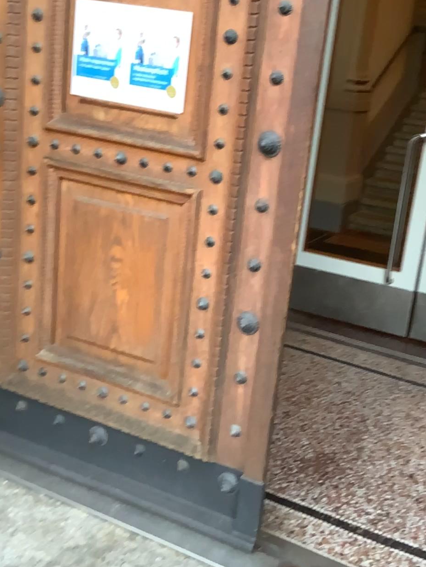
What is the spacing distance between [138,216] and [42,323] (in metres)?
0.61

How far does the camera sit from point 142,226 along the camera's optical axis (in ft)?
8.04

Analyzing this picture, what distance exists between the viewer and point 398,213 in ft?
14.4

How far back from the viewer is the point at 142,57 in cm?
230

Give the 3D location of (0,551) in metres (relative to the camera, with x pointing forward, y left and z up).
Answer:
(2.38, 0.66, -0.84)

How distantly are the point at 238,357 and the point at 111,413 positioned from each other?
1.88 feet

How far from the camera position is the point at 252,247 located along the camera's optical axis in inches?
88.7

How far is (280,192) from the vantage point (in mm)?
2149

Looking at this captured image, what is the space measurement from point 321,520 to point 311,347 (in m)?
1.65

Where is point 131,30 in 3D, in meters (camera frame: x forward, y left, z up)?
(2.30, 0.26, 0.80)

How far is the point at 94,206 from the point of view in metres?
2.52

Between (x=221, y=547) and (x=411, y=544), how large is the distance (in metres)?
0.69

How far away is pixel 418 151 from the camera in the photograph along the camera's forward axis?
13.8 ft

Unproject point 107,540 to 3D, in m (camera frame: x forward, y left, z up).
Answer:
(2.46, 0.34, -0.84)

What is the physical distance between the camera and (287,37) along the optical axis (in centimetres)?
202

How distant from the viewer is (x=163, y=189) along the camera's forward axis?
2368 millimetres
